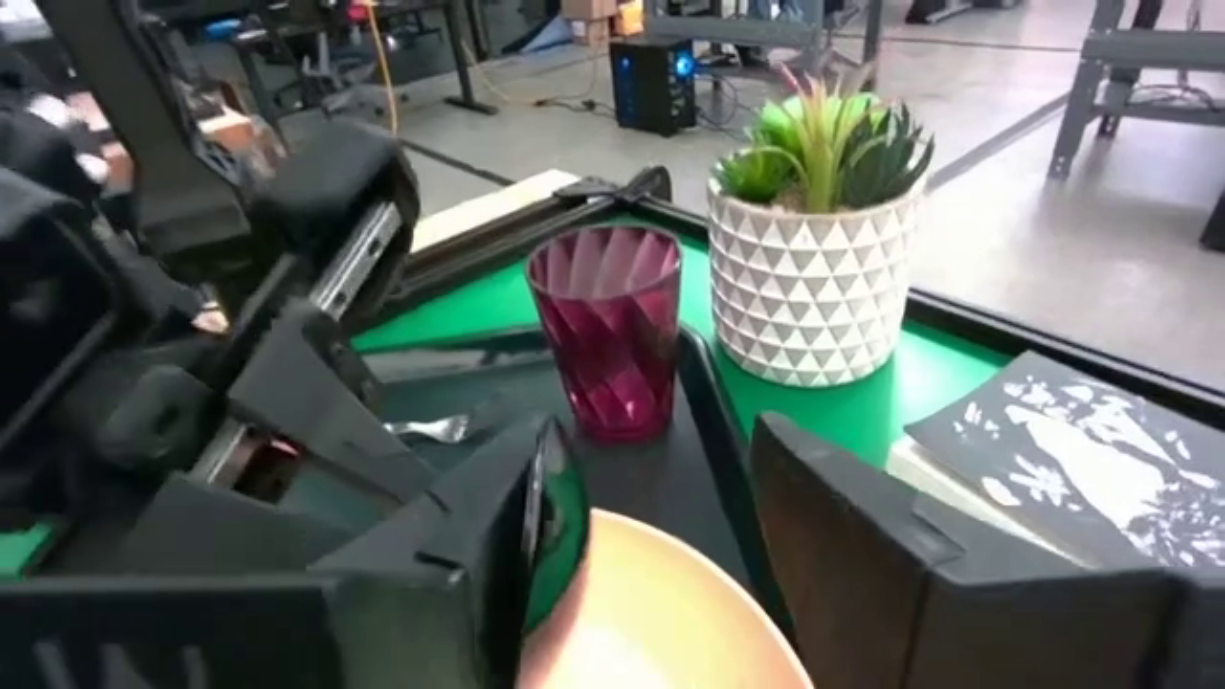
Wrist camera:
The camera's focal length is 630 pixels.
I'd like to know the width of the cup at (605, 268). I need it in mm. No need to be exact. 73 millimetres.
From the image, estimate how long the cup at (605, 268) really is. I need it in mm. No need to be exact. 133 millimetres.
